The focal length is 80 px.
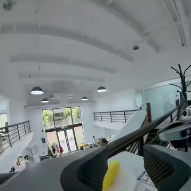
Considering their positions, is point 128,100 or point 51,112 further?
point 51,112

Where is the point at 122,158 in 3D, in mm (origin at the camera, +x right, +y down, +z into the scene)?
(101, 277, 275)

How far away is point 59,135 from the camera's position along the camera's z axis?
6.798 metres

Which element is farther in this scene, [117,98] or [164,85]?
[117,98]

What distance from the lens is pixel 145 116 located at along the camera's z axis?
3001 mm

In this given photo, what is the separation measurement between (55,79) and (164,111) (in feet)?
23.054

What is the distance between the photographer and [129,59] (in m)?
3.780

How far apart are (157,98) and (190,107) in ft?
17.317

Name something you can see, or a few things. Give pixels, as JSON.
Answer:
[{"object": "plate", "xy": [125, 189]}]

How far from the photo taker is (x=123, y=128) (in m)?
2.299

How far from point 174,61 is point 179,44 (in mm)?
782

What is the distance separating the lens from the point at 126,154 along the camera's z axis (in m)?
0.300

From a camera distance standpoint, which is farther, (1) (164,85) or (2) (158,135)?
(1) (164,85)

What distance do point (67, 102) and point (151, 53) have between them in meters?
6.175

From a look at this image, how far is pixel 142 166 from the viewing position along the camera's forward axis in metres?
0.186

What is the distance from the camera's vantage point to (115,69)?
496.1cm

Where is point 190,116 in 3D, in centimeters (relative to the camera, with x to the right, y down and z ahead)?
(26.0, 5.1, 11.9)

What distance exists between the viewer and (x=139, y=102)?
4689 mm
